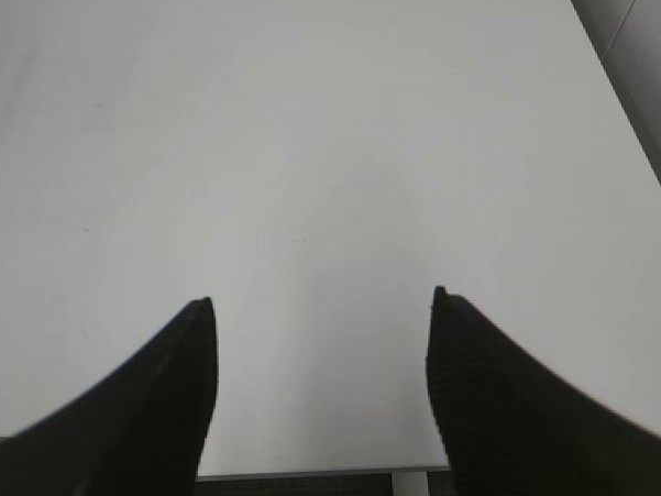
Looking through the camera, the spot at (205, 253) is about 38.4 cm away.
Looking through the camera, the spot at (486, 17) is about 52.4 cm away.
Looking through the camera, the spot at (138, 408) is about 7.7 cm away.
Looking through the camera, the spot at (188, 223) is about 39.7 cm away.
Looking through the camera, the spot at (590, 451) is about 6.7 cm away.
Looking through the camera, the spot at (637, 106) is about 54.8 cm away.
